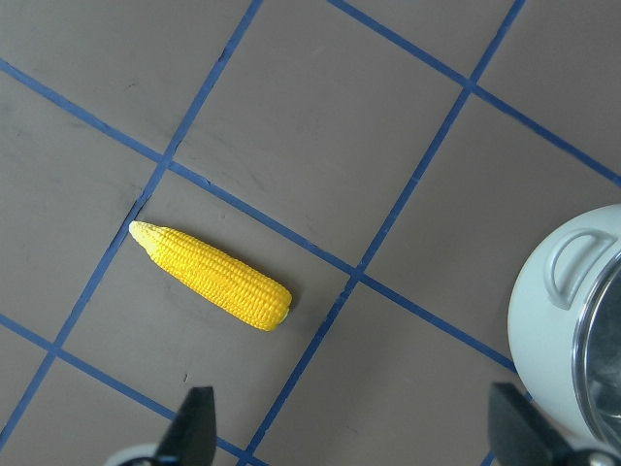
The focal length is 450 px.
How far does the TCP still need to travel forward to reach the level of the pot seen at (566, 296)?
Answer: 0.219 m.
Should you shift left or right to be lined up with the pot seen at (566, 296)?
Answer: Right.
